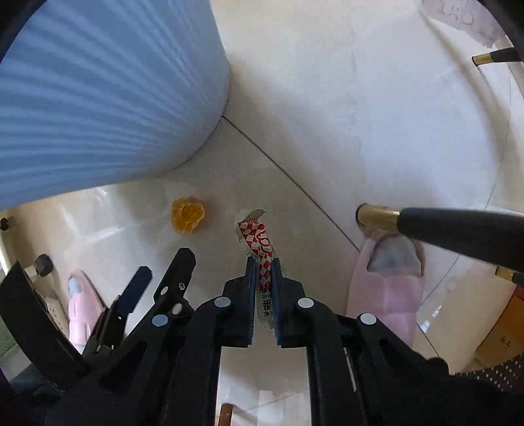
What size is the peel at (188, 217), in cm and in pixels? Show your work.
Physical size ≈ 3.2 cm
Endpoints: (188, 197), (188, 233)
Apparent size = 233 - 197 = 36 px
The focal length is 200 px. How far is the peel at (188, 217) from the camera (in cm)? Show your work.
Distance = focal length · physical size / apparent size = 200 · 3.2 / 36 = 17.8 cm
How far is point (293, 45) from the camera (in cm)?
15.2
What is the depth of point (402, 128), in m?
0.160
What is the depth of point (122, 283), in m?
0.204
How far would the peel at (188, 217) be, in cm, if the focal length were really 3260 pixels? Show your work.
Distance = focal length · physical size / apparent size = 3260 · 3.2 / 36 = 289.8 cm
